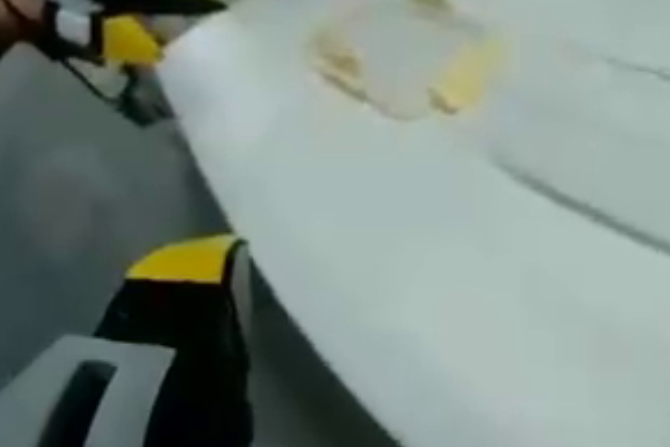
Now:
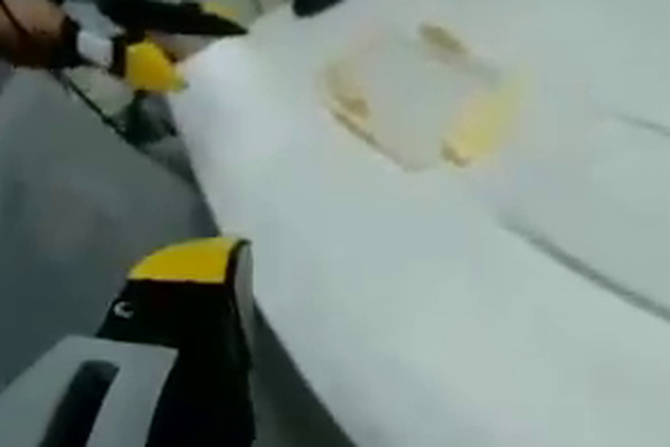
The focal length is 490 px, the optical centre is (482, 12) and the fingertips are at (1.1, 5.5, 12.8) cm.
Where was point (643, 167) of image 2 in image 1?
[634, 108]
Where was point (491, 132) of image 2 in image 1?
[480, 81]
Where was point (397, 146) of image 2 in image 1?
[386, 100]
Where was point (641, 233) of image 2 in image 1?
[635, 171]
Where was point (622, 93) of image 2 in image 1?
[609, 40]
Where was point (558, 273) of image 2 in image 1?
[551, 211]
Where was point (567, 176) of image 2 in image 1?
[557, 118]
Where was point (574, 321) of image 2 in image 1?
[571, 258]
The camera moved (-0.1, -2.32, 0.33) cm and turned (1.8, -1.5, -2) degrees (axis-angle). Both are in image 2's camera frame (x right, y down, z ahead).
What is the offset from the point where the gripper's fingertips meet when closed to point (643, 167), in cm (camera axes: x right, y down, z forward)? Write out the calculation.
Match in image 1: (634, 108)
Lens distortion: too large to triangulate
Depth: about 26.5 cm
Right of the camera: about 9.4 cm
Down from the camera: about 9.0 cm
Offset = (right, down, depth) - fingertips = (9.4, 9.0, 26.5) - (1.1, 5.5, 12.8) = (8.3, 3.5, 13.7) cm
Would closing now pinch that exact spot? no
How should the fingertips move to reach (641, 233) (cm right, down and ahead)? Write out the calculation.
Match in image 1: (635, 171)
Lens distortion: too large to triangulate
Depth: about 22.4 cm
Right of the camera: about 8.1 cm
Down from the camera: about 11.4 cm
Offset = (right, down, depth) - fingertips = (8.1, 11.4, 22.4) - (1.1, 5.5, 12.8) = (7.0, 5.9, 9.6) cm
Would closing now pinch that exact spot? no
